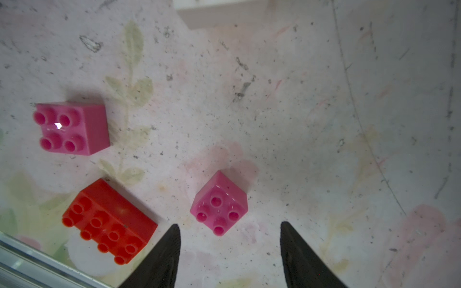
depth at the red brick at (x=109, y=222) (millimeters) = 127
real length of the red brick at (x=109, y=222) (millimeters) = 63
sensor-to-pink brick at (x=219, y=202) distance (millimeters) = 115
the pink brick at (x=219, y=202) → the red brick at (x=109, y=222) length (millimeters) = 90
